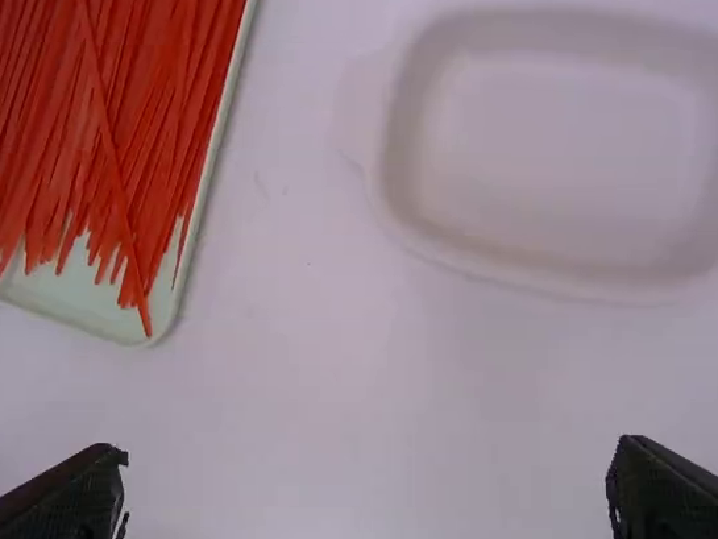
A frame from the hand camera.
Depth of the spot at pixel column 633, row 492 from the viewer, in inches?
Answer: 3.4 inches
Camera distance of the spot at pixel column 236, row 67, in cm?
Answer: 33.5 centimeters
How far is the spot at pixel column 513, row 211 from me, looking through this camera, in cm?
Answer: 29.7 centimeters
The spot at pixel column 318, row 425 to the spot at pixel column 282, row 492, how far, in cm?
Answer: 5.1 centimeters
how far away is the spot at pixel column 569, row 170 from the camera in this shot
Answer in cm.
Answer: 29.0 centimeters
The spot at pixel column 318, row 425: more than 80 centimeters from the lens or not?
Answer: No
